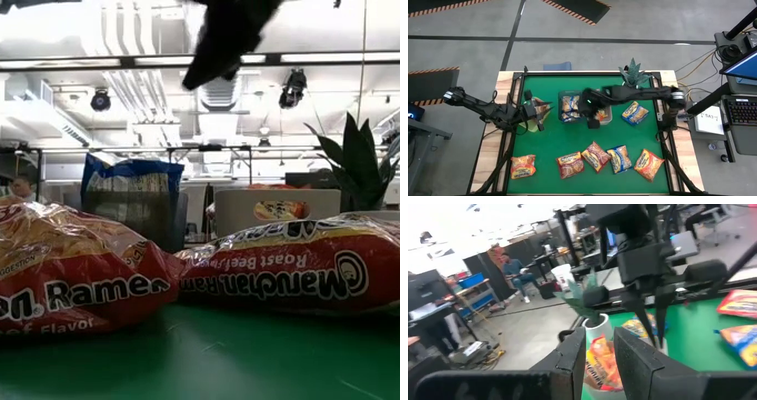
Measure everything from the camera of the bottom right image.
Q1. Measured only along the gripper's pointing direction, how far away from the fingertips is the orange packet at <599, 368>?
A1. around 23.5 cm

